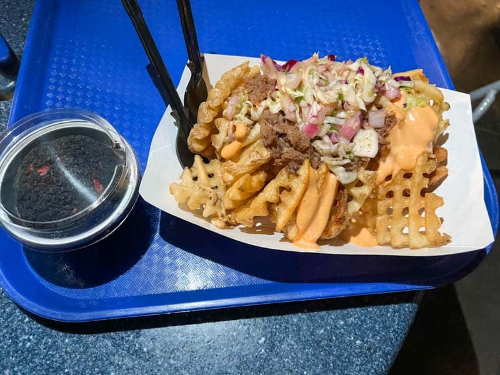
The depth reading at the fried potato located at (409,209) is 32.6 cm.
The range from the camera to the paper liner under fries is 35.6 cm.
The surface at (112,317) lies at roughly 33.0 cm from the camera.
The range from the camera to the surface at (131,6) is 29.3 cm.
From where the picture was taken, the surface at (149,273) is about 34.9 cm away.
